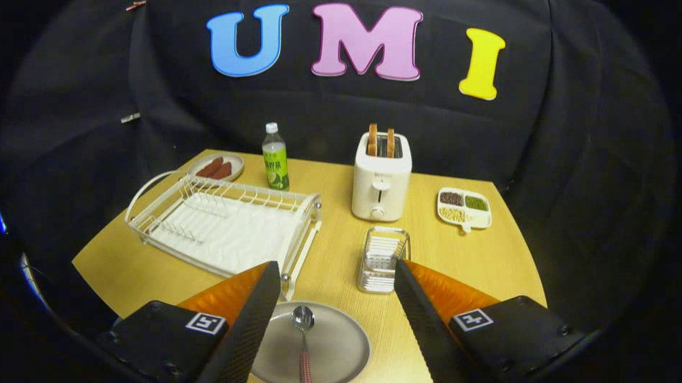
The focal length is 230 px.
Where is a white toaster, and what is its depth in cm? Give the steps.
Pixel: (381, 178)
Opposite edges: (354, 169), (409, 180)
Size in the image = √((409 - 354)² + (180 - 169)²) = 56 px
True size ≈ 11.5 cm
Depth = focal length × true size / size in the image = 230 × 11.5 / 56 = 47.2 cm
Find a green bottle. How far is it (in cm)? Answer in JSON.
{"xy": [275, 158], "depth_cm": 55.5}
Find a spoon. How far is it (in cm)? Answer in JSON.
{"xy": [304, 345], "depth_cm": 25.4}
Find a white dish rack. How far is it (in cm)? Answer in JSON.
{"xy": [225, 222], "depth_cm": 49.5}
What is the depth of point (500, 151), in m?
0.76
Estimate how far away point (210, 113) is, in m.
0.80
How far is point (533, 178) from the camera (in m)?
0.70
